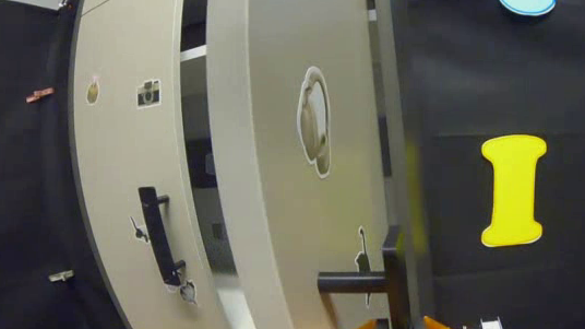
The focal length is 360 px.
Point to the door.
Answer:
[279, 89]

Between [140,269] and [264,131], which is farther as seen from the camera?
[140,269]

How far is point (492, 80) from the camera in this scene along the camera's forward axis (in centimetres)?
62.6

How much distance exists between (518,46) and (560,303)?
2.503 ft

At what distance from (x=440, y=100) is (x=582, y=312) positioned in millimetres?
792

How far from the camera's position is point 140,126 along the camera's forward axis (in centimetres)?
42.6

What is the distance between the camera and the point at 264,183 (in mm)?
101

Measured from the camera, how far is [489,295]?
69.5cm

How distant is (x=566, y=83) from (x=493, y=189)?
1.096 feet

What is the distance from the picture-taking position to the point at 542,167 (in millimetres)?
622

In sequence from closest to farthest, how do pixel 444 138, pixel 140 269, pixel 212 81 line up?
pixel 212 81
pixel 140 269
pixel 444 138

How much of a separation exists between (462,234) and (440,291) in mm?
175

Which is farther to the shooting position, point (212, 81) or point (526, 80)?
point (526, 80)

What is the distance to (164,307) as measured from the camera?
494 mm

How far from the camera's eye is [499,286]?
2.249 feet

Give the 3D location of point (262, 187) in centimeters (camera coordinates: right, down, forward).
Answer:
(-0.9, 0.7, 9.9)

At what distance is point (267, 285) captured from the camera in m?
0.101

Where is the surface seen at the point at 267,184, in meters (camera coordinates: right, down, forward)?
(-0.007, 0.006, 0.102)
